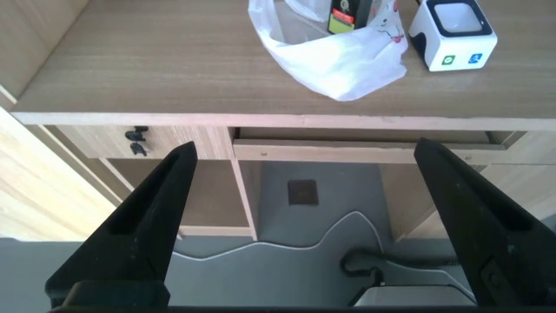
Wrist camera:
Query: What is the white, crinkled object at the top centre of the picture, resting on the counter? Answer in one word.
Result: Bag
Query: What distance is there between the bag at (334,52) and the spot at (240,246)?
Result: 32.0 inches
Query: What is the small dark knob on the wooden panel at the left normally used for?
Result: Pulling it open
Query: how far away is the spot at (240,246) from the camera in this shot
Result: It's 40.4 inches away.
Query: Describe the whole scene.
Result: A wooden counter or desk is seen from above, with a white plastic bag and a small white device with a square face on top of it. Below it are wooden panels, an open space and a grey floor with a pale cable running across it. Two black gripper fingers reach in from the lower left and lower right.
